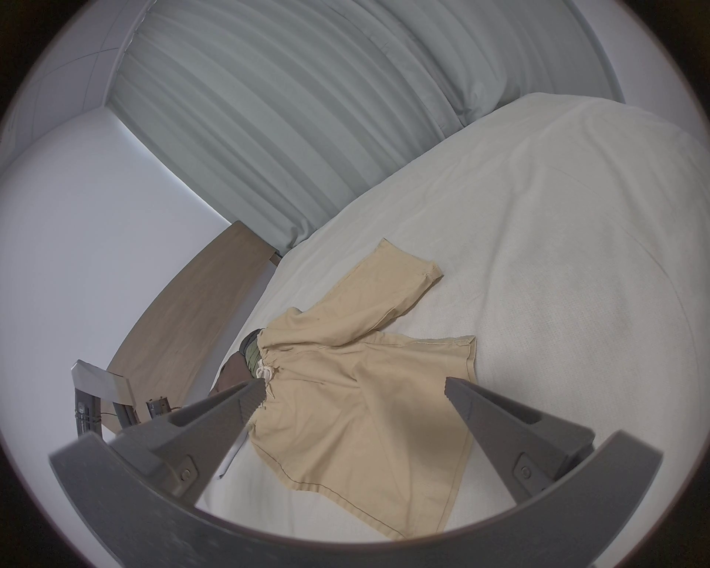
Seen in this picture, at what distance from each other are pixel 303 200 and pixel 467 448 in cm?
135.2

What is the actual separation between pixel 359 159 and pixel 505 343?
111.7 centimetres

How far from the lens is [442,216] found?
0.38 m

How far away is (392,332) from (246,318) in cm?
109.2

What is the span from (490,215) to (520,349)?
0.777 ft

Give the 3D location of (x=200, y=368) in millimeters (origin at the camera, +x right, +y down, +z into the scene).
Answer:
(-776, 420, 757)

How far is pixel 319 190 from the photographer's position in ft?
3.65

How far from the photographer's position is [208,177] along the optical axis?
1.03 m

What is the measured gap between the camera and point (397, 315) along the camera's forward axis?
273 mm

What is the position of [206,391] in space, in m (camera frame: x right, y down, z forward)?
(-0.737, 0.531, 0.734)

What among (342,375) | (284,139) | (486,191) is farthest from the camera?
(284,139)

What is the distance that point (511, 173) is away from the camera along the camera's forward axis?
0.971ft

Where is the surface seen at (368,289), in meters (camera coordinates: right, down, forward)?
(0.028, 0.010, 0.369)

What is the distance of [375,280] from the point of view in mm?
377

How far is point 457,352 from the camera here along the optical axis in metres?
0.18

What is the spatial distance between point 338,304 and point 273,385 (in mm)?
231

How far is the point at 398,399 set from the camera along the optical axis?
185mm

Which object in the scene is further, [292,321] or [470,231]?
[292,321]

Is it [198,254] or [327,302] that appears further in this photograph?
[198,254]

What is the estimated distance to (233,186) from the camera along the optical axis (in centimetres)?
109.6

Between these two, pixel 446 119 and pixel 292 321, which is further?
pixel 446 119

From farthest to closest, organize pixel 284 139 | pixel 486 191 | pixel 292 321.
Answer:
pixel 284 139, pixel 292 321, pixel 486 191

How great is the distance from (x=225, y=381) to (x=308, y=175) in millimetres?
1113
